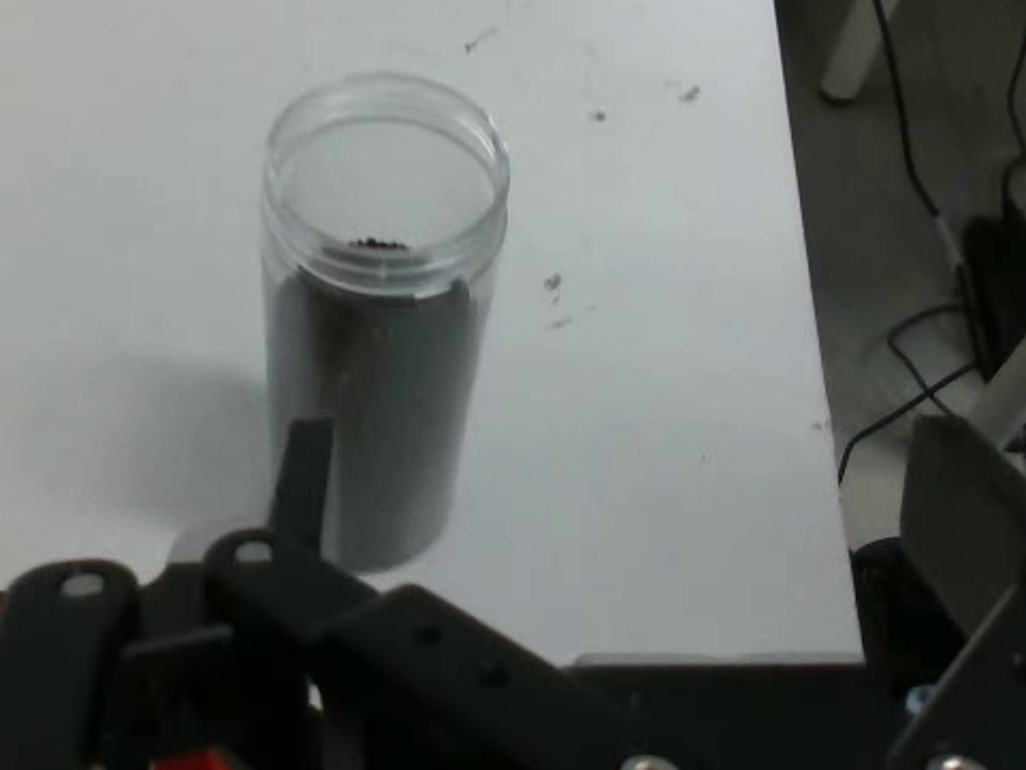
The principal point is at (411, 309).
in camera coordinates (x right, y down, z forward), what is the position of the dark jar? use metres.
(-0.009, 0.004, 0.327)
